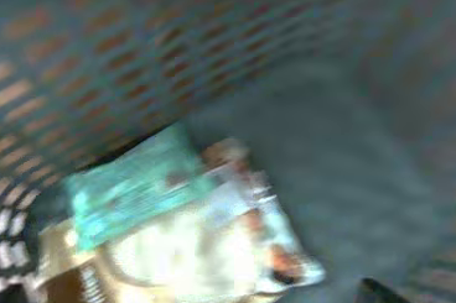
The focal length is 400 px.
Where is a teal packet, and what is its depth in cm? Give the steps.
Position in the image: (151, 181)
Edges: (73, 218), (198, 156)
Span in the image = sqrt((198 - 73)^2 + (218 - 156)^2) = 140 px
Physical span ≈ 12.5 cm
Distance from the camera = focal length * physical span / span in the image = 400 * 12.5 / 140 = 35.7 cm
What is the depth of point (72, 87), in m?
0.27
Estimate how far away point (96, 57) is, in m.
0.25
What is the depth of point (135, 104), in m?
0.33
